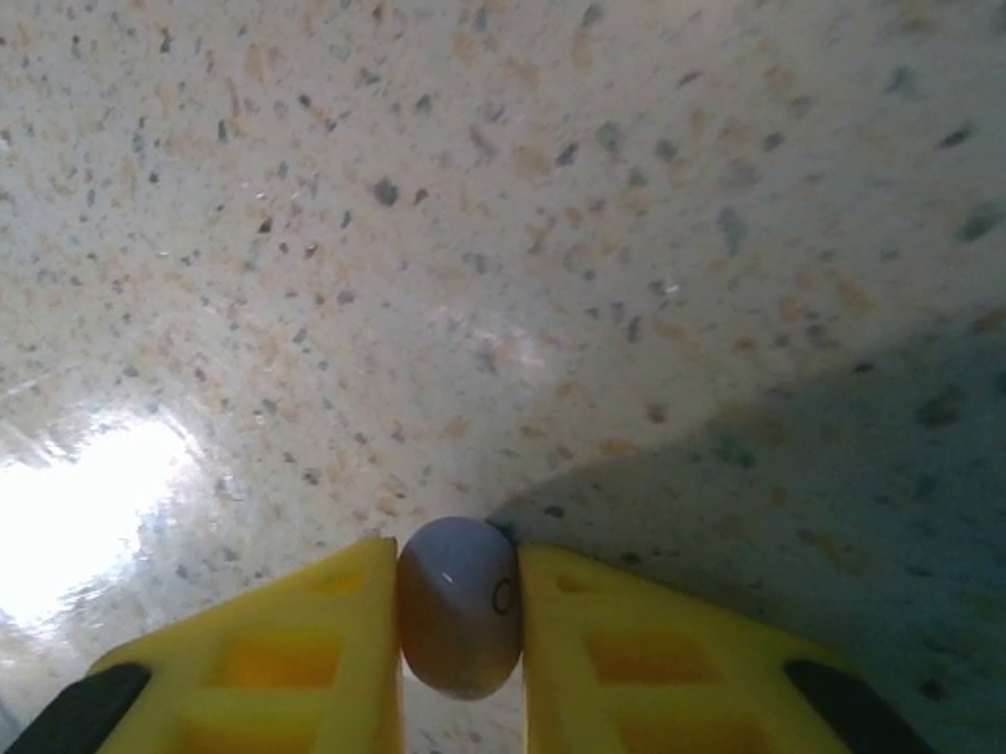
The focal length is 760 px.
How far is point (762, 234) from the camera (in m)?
0.07
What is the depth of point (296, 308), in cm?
10.9
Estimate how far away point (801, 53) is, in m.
0.07
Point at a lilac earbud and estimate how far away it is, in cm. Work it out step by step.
Location: (457, 624)
Endpoints: (459, 517), (459, 698)
Apparent size = 698 − 517 = 181 px
Real size ≈ 2.0 cm
Depth = focal length × real size ÷ apparent size = 760 × 2.0 ÷ 181 = 8.4 cm
